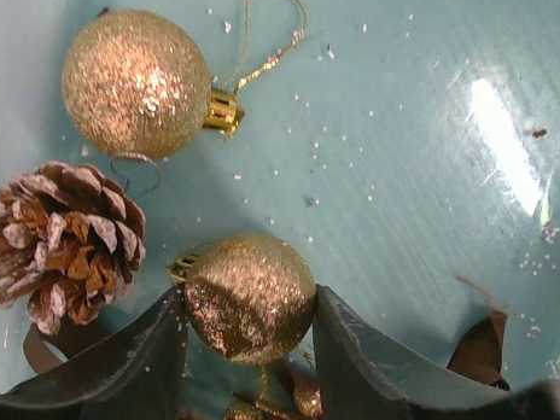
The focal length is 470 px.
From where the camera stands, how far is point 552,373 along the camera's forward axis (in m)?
0.163

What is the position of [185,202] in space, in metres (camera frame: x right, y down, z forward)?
(-0.030, -0.002, 0.150)

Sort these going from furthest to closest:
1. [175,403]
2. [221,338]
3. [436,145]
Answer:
1. [436,145]
2. [221,338]
3. [175,403]

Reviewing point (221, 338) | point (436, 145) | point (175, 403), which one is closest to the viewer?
point (175, 403)

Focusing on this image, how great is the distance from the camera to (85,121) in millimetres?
117

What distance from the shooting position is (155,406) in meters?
0.083

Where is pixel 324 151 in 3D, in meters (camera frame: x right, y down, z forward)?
(0.013, -0.018, 0.148)

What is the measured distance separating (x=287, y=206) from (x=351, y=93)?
0.129ft

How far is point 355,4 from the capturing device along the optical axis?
0.458 ft

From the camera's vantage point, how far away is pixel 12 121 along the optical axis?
0.140 m

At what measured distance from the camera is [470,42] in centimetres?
14.2

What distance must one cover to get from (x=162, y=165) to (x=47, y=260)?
0.152 feet

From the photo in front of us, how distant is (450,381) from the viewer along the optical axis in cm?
7.5

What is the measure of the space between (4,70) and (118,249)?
6.6 centimetres

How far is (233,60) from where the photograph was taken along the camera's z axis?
0.142 m

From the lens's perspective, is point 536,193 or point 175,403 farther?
point 536,193

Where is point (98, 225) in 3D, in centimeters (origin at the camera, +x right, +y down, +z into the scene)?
(-4.7, 0.4, 11.9)

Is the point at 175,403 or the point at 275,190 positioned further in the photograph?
the point at 275,190

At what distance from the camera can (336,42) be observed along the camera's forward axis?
142mm

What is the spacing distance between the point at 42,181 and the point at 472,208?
0.127 m

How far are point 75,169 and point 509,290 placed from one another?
0.459 feet

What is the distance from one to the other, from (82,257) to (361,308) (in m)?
0.090

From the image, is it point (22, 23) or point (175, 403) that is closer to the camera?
point (175, 403)
